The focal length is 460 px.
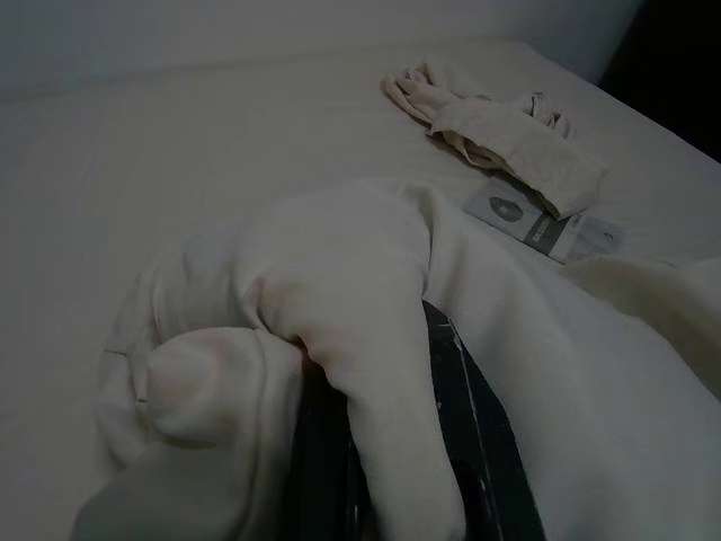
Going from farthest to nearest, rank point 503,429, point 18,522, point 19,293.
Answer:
1. point 19,293
2. point 18,522
3. point 503,429

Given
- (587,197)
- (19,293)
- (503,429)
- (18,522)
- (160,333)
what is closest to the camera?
(503,429)

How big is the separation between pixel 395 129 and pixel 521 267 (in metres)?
0.685

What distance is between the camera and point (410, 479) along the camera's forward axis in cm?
6.1

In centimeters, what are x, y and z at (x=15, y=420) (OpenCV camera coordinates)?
(-28.0, 12.1, 36.1)

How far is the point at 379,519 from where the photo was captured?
6.0 centimetres

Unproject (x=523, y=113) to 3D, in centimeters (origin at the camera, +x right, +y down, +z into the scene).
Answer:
(24.0, -23.9, 70.5)

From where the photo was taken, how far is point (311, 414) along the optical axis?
69 millimetres

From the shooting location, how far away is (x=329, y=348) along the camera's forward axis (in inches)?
2.86

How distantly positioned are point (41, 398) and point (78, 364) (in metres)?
0.037

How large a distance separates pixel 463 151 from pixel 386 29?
400mm

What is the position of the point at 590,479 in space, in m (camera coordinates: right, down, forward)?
(0.036, 0.035, 0.075)

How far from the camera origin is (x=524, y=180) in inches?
26.56

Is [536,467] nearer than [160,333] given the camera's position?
Yes

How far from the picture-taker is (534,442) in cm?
7.8

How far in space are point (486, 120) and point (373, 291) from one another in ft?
2.230

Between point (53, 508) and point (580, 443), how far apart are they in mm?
385

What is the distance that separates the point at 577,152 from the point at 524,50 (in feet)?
1.916

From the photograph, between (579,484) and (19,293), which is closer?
(579,484)

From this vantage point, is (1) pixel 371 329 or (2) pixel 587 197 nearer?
(1) pixel 371 329

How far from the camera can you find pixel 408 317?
79 mm

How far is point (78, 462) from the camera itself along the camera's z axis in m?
0.345

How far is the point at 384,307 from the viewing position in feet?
0.260
